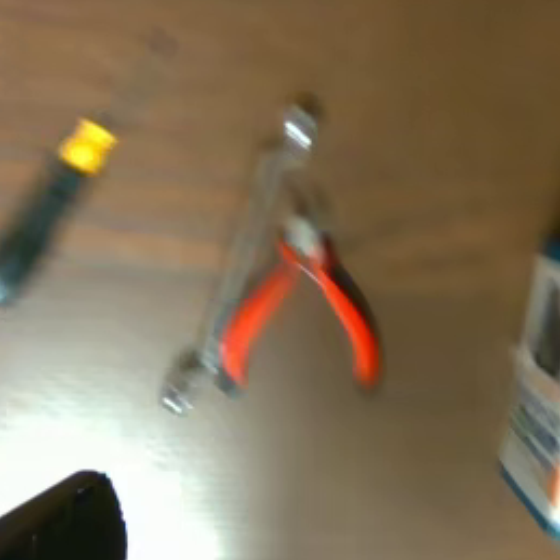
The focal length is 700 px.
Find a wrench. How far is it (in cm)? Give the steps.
Pixel: (193, 370)
Opposite edges: (175, 411), (306, 110)
Apparent size = √((306 − 175)² + (411 − 110)²) = 328 px
True size ≈ 16.8 cm
Distance from the camera = focal length × true size / apparent size = 700 × 16.8 / 328 = 35.9 cm
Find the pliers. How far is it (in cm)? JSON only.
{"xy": [308, 254], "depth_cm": 35.3}
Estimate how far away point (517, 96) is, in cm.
36.8
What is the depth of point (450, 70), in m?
0.360
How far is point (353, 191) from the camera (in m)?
0.361
